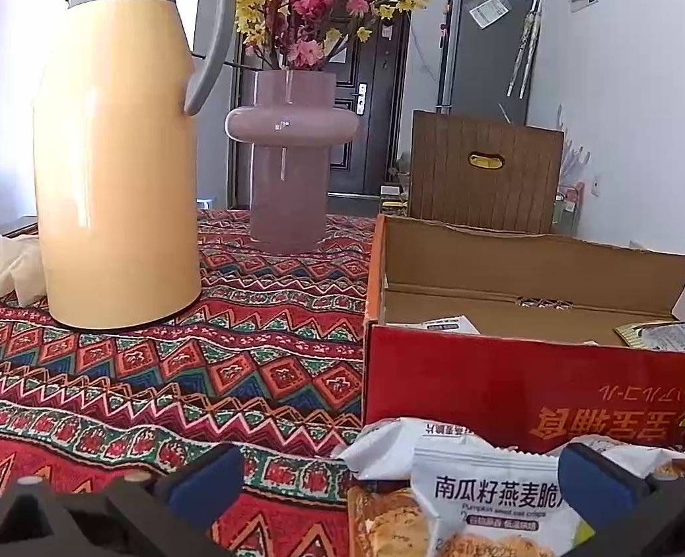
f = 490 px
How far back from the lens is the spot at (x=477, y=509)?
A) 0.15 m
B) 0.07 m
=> A
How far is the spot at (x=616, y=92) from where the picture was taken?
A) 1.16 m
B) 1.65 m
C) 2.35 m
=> B
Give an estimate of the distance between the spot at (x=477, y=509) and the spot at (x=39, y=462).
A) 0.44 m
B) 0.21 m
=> B
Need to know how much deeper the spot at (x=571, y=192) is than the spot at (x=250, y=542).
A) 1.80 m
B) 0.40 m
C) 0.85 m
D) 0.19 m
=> A
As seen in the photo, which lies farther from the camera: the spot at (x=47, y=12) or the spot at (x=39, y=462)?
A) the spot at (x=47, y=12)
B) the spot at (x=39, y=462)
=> A
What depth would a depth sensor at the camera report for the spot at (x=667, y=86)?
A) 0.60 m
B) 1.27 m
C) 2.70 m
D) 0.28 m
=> B
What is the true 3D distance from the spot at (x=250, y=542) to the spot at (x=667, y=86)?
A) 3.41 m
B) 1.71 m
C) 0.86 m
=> B
